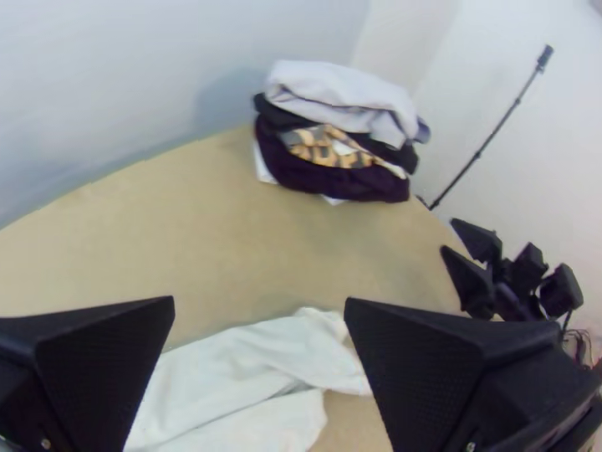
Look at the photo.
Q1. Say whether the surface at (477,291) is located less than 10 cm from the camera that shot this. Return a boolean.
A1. False

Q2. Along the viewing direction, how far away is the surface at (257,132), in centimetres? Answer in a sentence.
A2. The surface at (257,132) appears at a camera distance of 53.0 cm.

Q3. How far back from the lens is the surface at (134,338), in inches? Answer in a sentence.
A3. In camera coordinates, the surface at (134,338) has a depth of 2.7 in.

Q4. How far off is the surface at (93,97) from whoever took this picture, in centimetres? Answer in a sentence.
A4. The distance from the camera to the surface at (93,97) is 38.2 cm.

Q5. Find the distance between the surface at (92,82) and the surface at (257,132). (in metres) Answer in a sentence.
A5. The direct distance between the surface at (92,82) and the surface at (257,132) works out to 0.331 m.

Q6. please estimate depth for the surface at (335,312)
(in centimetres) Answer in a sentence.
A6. The distance between the lens and the surface at (335,312) is 39.8 cm.

